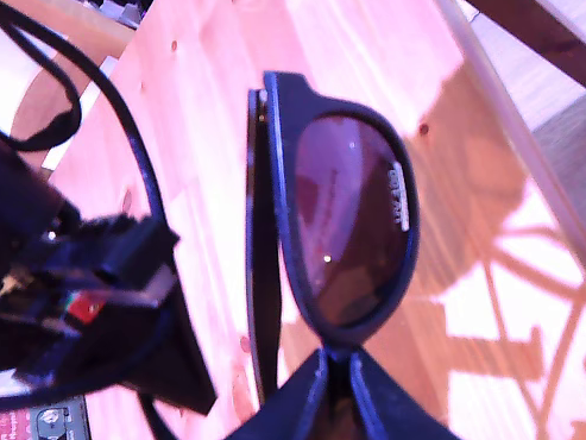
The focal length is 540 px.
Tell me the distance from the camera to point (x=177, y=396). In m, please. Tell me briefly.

The picture puts point (x=177, y=396) at a depth of 0.213 m.

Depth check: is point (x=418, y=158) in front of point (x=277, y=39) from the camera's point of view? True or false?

true

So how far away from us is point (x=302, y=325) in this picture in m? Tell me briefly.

Point (x=302, y=325) has a depth from the camera of 0.330 m.

